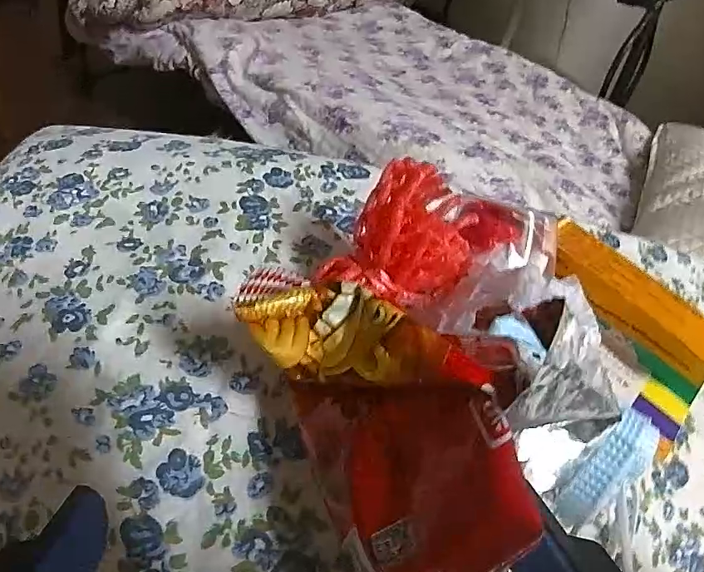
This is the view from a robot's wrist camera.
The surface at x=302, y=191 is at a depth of 0.251 metres.
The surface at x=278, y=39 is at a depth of 0.922 metres.
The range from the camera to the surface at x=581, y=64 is 1.251 metres.
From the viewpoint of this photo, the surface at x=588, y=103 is 0.973 metres away.
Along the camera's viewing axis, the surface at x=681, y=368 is 0.189 metres out.
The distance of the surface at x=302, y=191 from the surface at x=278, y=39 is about 0.811 metres.
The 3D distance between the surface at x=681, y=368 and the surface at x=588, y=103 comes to 0.967 metres.
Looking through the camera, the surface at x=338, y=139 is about 0.654 metres away.
